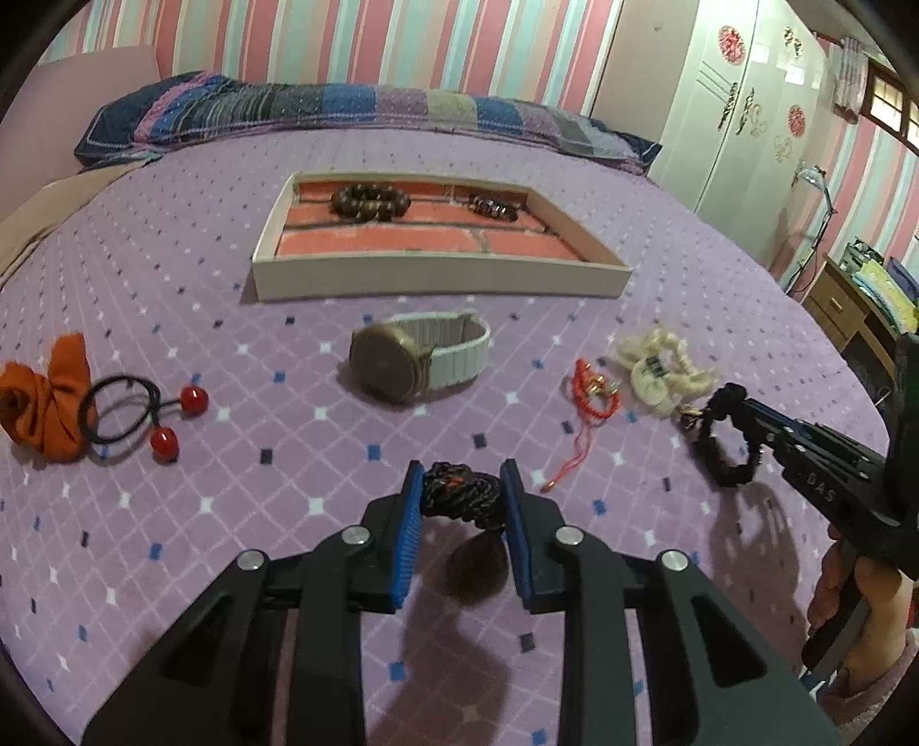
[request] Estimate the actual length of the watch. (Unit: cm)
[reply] 8.1 cm
